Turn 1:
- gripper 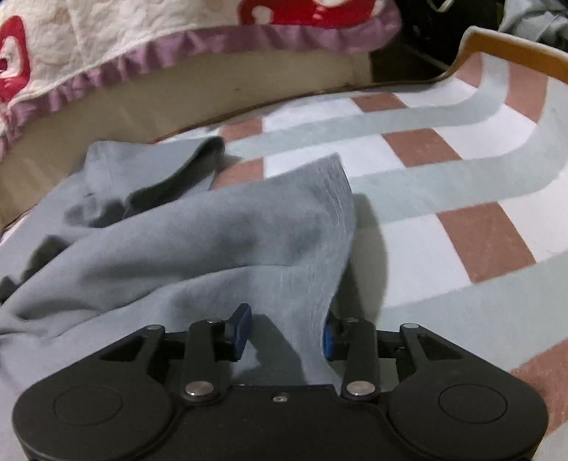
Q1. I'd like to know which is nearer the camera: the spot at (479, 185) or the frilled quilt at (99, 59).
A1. the spot at (479, 185)

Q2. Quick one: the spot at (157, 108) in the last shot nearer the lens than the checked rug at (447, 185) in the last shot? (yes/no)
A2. no

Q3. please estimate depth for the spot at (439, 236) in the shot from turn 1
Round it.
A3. 0.18 m

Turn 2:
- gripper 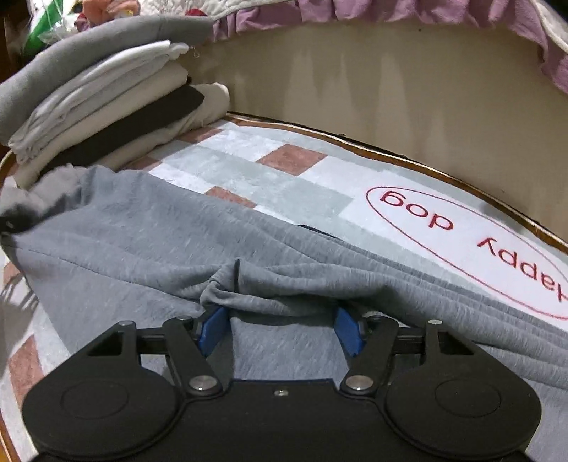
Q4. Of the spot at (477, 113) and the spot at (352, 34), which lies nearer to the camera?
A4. the spot at (477, 113)

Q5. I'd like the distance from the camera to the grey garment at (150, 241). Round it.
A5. 0.20 m

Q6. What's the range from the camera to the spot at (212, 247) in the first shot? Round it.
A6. 0.17 m

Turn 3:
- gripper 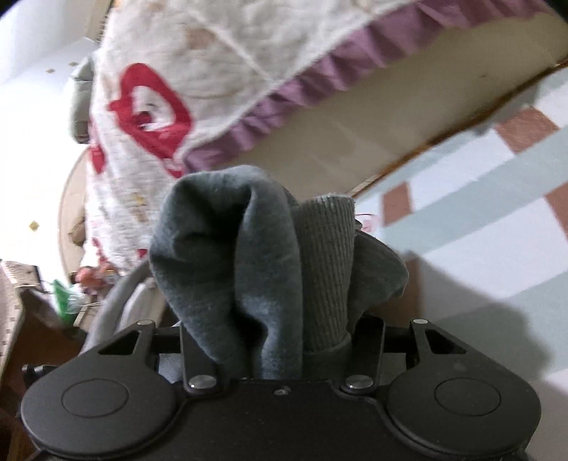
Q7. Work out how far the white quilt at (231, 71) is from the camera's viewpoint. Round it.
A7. 0.30 m

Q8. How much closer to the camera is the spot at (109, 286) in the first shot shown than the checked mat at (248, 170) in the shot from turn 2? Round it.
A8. 0.14 m

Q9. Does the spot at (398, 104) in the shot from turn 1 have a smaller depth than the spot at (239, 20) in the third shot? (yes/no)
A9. no

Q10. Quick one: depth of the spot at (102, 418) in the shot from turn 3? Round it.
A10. 0.04 m

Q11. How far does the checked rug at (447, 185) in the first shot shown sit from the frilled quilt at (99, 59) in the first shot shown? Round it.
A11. 0.52 m

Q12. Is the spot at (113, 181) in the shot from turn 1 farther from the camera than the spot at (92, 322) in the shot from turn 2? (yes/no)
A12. yes

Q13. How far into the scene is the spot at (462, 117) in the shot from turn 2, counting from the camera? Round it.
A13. 0.22 m

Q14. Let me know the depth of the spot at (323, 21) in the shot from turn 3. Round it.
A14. 0.20 m

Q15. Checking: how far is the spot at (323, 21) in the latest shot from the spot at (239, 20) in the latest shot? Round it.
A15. 0.11 m

